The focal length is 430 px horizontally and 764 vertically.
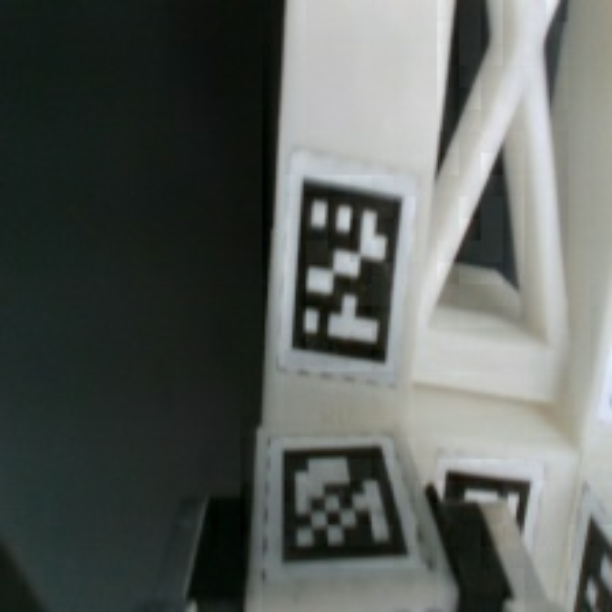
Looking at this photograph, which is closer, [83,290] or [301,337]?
[301,337]

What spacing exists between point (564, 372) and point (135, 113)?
15.5cm

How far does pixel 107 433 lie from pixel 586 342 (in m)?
0.182

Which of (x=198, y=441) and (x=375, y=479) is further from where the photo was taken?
(x=198, y=441)

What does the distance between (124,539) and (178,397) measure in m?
0.049

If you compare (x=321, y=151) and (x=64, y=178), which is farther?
(x=64, y=178)

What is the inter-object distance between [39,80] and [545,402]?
18.3cm

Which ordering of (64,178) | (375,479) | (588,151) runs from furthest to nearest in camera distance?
(64,178) → (588,151) → (375,479)

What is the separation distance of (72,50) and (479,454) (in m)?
0.164

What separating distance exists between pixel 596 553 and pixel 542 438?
0.67 inches

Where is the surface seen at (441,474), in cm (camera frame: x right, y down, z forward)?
(2.9, 2.2, 9.6)

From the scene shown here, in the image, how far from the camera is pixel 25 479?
0.637ft

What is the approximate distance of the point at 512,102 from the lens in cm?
9.5

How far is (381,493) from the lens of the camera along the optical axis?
0.239 ft

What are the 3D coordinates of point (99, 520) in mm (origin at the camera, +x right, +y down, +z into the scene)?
(-97, 57, 200)

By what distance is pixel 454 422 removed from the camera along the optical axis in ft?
0.314

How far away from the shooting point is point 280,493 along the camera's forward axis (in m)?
0.072

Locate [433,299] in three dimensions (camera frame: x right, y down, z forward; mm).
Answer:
(28, 0, 97)

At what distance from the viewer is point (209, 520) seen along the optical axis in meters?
0.075

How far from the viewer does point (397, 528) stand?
0.225 feet

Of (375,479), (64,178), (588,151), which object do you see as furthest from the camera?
(64,178)

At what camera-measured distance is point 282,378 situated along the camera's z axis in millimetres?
91

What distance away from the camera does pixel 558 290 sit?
0.323ft
